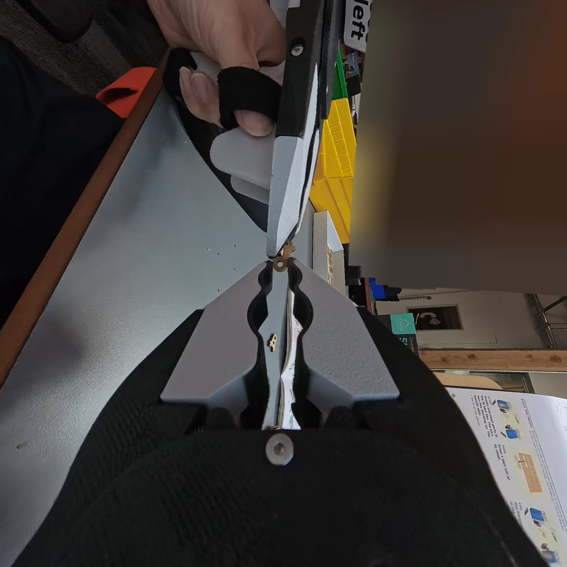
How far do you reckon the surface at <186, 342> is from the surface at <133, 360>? Just about 8.1 centimeters.
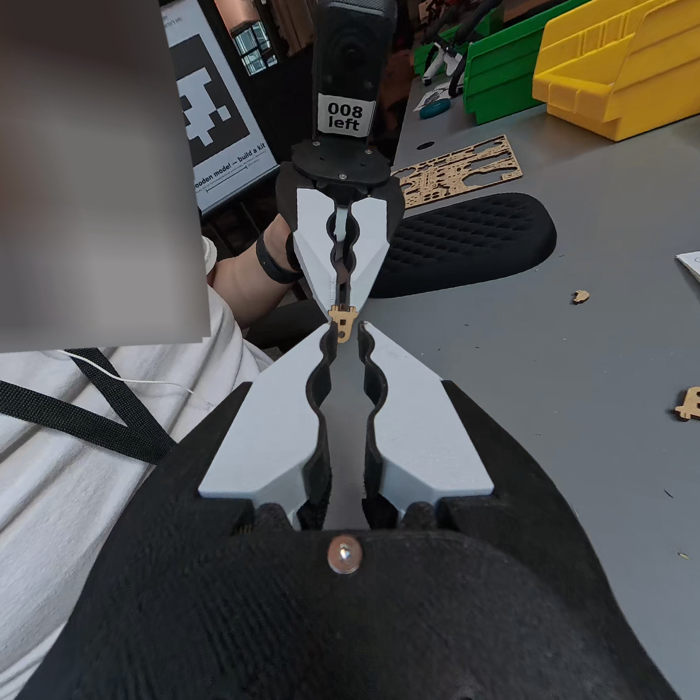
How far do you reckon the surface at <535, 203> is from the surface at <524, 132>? Just about 26.0 centimeters.
